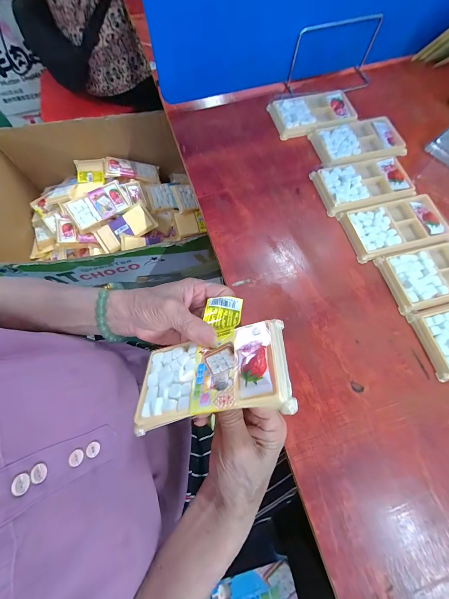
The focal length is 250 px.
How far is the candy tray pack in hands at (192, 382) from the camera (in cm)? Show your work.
Edge pixels: (133, 420), (296, 399)
Actual size ≈ 13.8 cm
Apparent size = √((296 − 133)² + (420 − 399)²) = 164 px
Depth = focal length × actual size ÷ apparent size = 250 × 13.8 ÷ 164 = 21.0 cm
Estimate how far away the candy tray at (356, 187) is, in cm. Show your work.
Edge pixels: (319, 195), (405, 171)
Actual size ≈ 13.1 cm
Apparent size = √((405 − 319)² + (195 − 171)²) = 89 px
Depth = focal length × actual size ÷ apparent size = 250 × 13.1 ÷ 89 = 36.8 cm
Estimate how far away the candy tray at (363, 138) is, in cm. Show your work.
Edge pixels: (313, 148), (401, 135)
Actual size ≈ 14.0 cm
Apparent size = √((401 − 313)² + (148 − 135)²) = 89 px
Depth = focal length × actual size ÷ apparent size = 250 × 14.0 ÷ 89 = 39.3 cm
